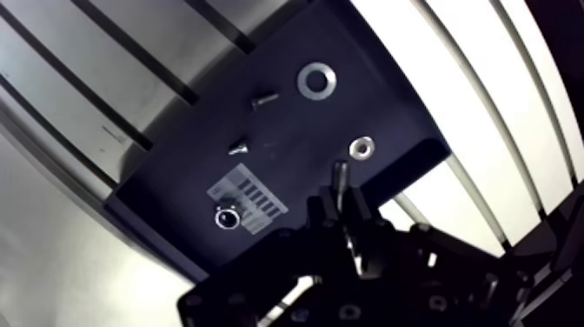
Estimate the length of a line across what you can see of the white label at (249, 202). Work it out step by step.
Physical span ≈ 4.9 cm
Endpoints: (223, 176), (269, 223)
Apparent span = √((269 - 223)² + (223 - 176)²) = 66 px
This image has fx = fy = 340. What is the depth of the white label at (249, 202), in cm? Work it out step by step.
Depth = focal length · physical span / apparent span = 340 · 4.9 / 66 = 25.2 cm
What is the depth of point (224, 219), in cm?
23.7
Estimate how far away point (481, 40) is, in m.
0.19
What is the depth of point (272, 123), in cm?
21.2
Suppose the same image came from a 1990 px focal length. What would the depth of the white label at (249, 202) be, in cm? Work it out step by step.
Depth = focal length · physical span / apparent span = 1990 · 4.9 / 66 = 147.7 cm
